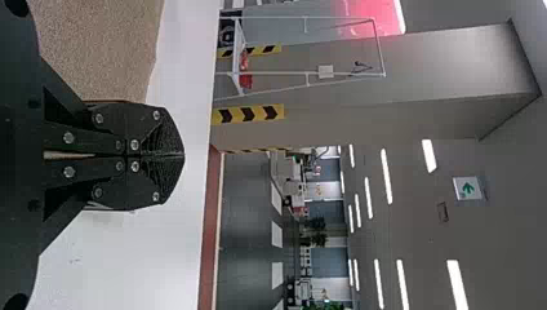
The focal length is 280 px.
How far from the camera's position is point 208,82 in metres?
0.572

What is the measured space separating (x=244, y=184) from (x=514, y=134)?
3206 mm

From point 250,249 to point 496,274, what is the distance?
10.162 ft

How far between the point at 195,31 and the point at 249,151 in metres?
2.542

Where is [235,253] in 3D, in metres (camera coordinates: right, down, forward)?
(-0.541, 1.278, 3.578)

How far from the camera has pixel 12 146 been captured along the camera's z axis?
3.63 inches

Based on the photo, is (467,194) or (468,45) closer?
(468,45)

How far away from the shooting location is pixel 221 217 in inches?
123.80

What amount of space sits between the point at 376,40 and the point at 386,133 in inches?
34.99

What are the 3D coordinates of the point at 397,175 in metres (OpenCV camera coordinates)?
(2.425, 0.427, 5.635)

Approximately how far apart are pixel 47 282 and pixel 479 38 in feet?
9.649

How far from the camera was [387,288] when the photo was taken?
6.784 metres

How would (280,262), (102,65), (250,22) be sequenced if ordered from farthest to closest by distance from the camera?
(280,262)
(250,22)
(102,65)

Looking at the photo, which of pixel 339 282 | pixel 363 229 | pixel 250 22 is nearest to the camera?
pixel 250 22

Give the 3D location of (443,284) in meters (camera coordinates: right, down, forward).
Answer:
(2.282, 1.806, 3.828)

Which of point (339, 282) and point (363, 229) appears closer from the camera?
point (363, 229)

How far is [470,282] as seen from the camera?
3.135 meters

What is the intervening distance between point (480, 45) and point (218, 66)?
2.191 metres

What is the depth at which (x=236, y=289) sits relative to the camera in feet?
11.561

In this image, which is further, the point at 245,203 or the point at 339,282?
the point at 339,282

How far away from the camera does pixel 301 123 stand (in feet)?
8.075

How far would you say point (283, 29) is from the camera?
100.69 inches

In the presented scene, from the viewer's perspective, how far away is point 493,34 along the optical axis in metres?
2.264
